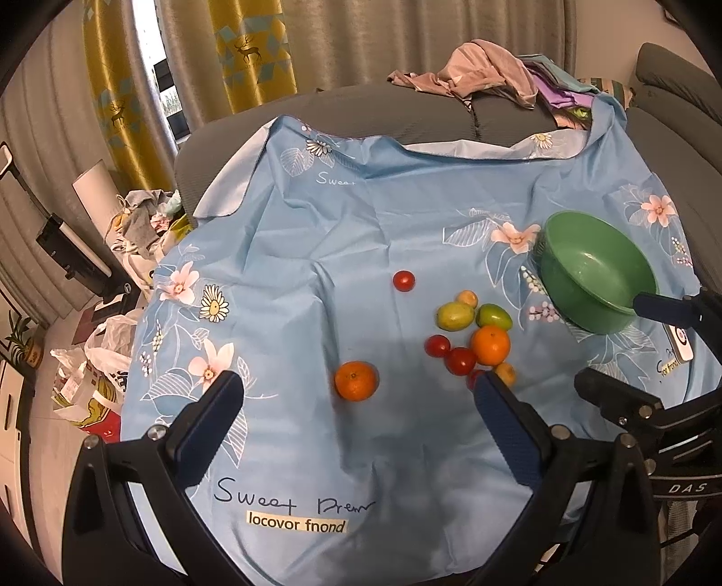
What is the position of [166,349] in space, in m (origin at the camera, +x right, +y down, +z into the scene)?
(-0.289, 0.081, 0.328)

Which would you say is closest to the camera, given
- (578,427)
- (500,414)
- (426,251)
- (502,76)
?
(500,414)

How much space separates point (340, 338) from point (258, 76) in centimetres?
92.5

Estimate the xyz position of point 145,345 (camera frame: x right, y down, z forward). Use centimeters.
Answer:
(-34.7, 8.1, 33.8)

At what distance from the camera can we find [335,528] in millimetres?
179

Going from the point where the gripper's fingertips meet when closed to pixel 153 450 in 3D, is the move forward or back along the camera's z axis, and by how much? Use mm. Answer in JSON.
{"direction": "back", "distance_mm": 79}

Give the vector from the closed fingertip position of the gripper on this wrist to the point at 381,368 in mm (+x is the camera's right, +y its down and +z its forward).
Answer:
(21, 47, 167)

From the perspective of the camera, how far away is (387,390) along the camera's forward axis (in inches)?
10.98

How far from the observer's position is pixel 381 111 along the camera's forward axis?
530mm

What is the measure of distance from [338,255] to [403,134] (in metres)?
0.373

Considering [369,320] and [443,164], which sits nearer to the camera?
[369,320]

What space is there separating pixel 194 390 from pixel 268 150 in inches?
19.03

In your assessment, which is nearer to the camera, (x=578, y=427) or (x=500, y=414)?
(x=500, y=414)

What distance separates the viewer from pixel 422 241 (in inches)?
15.26

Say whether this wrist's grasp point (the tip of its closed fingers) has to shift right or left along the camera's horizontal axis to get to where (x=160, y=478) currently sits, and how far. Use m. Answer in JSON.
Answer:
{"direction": "left", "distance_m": 0.050}

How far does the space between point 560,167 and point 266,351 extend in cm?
73.2

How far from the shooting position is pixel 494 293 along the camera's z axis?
0.344 metres

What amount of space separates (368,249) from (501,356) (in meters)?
0.225

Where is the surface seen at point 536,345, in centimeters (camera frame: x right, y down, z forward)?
(20.6, 6.0, 27.6)

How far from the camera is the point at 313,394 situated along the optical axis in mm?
277

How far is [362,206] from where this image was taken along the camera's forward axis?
0.478 m

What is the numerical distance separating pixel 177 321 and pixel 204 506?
0.265 m

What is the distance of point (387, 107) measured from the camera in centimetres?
53.1

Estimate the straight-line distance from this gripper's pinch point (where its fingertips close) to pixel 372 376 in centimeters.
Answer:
14.3

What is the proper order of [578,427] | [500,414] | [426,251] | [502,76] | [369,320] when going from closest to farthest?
[500,414] → [578,427] → [369,320] → [426,251] → [502,76]

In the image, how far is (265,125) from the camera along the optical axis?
0.483 metres

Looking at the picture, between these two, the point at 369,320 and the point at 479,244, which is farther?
the point at 479,244
